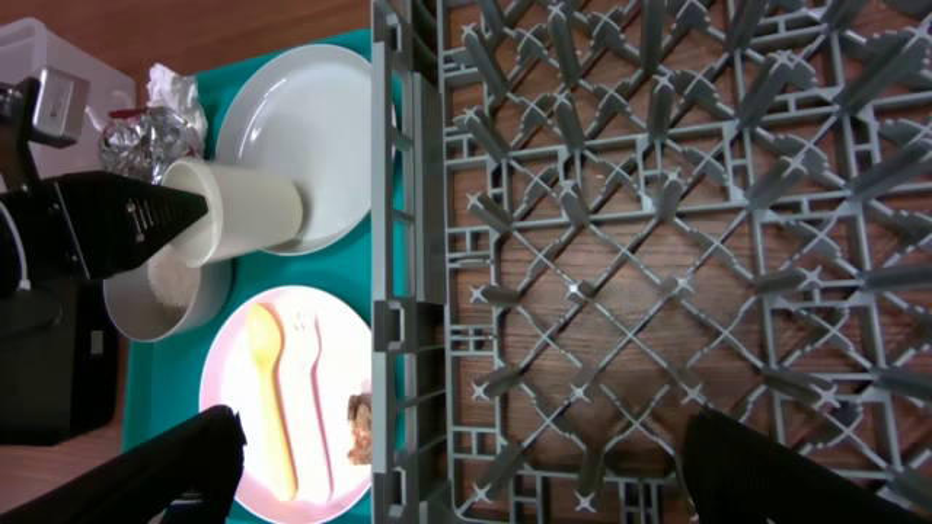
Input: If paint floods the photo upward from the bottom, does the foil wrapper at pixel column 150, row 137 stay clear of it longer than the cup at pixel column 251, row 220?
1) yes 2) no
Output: 1
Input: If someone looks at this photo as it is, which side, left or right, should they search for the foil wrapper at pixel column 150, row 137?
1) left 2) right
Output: 1
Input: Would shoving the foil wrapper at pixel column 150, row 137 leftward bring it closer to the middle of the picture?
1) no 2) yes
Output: 1
